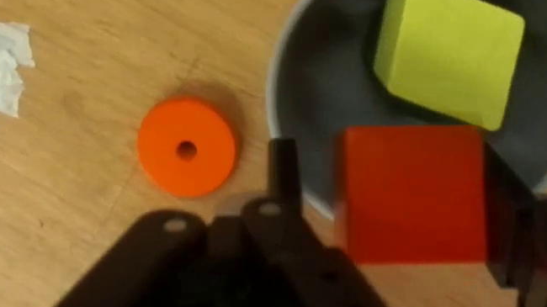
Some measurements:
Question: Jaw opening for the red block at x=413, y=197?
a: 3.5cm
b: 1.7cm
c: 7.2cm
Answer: a

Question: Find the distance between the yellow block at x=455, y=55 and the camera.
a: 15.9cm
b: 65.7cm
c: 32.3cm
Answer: a

